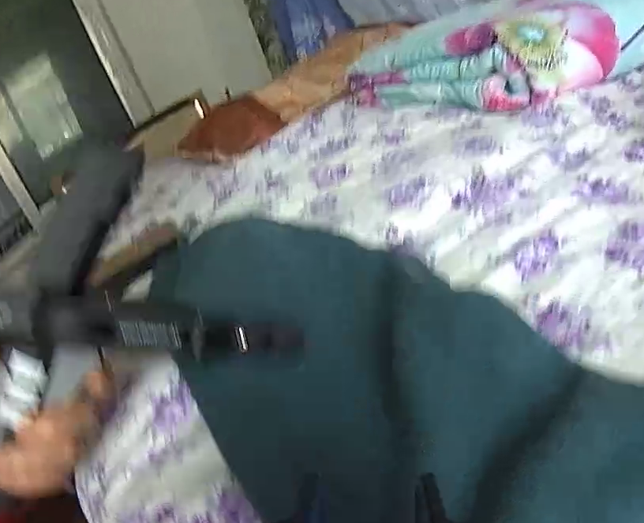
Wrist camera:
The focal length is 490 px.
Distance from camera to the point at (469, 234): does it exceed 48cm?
Nope
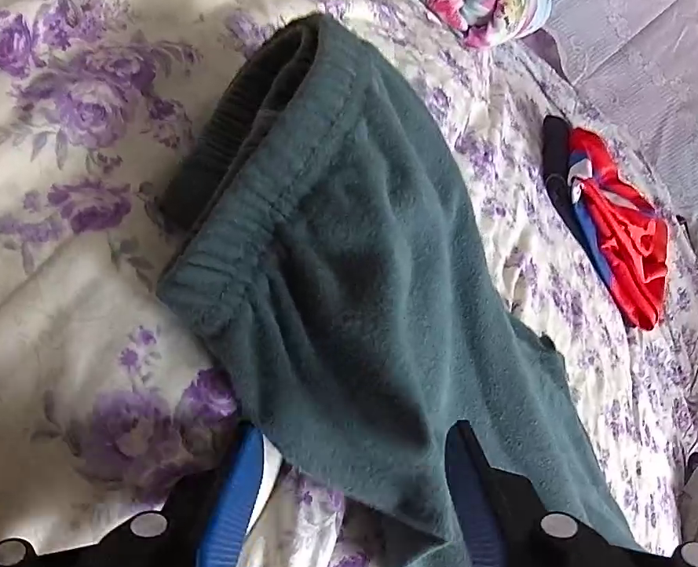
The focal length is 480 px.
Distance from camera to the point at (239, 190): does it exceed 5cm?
Yep
